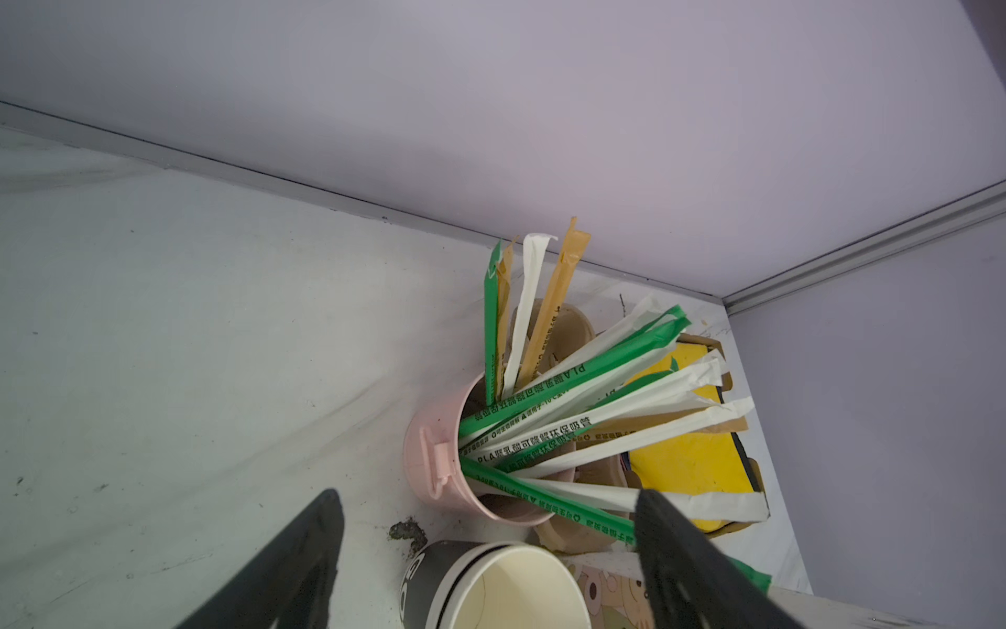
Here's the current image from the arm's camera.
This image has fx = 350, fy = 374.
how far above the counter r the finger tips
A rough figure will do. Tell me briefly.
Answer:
I'd estimate 0.23 m.
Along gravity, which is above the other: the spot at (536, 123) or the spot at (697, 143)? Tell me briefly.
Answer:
It's the spot at (697, 143).
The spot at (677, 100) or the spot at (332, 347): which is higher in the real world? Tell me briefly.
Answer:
The spot at (677, 100) is higher.
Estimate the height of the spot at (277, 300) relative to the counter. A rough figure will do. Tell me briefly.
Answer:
It's 0.00 m up.
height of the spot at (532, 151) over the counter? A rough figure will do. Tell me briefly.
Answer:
It's 0.12 m up.
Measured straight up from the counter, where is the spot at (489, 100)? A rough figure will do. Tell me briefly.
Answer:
Its height is 0.14 m.
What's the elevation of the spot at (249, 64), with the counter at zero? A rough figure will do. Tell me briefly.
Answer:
It's 0.09 m up.
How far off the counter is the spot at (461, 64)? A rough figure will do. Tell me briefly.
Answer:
It's 0.16 m up.
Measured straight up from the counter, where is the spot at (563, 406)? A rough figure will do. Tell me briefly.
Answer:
It's 0.13 m up.
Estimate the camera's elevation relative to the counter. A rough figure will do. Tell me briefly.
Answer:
It's 0.32 m up.
